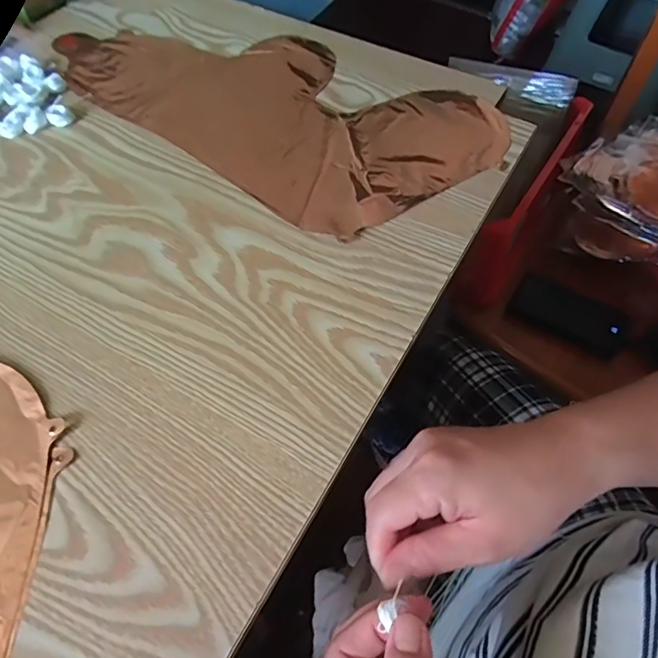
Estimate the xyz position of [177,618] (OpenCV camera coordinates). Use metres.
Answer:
(-0.076, 0.145, 0.251)

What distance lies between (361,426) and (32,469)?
193 millimetres

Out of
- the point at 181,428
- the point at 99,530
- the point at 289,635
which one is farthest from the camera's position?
the point at 289,635

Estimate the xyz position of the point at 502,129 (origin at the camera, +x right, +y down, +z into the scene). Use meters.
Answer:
(0.154, -0.178, 0.445)

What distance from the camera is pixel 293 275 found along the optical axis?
363 millimetres

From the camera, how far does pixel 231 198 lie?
404mm

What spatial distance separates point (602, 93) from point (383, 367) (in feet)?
6.36

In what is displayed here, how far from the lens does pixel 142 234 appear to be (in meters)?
0.39

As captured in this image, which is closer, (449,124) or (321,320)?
(321,320)

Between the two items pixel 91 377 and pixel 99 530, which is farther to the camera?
pixel 91 377

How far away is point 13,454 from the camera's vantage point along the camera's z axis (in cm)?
29.6

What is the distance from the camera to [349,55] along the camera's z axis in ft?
1.68

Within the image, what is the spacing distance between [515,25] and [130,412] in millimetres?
2191

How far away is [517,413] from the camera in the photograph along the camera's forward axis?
1.697 feet

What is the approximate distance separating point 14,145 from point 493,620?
536 mm

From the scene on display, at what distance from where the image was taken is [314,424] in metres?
0.30

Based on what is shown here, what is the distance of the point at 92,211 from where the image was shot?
1.306 feet

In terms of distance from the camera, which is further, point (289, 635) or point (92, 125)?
point (289, 635)

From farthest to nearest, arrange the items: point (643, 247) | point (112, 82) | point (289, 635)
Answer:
point (289, 635)
point (643, 247)
point (112, 82)

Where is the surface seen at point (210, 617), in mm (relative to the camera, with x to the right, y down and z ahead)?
(-59, 145, 251)

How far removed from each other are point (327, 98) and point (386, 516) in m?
0.39

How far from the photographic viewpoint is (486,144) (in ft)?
1.42

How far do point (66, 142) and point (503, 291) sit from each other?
57.2cm
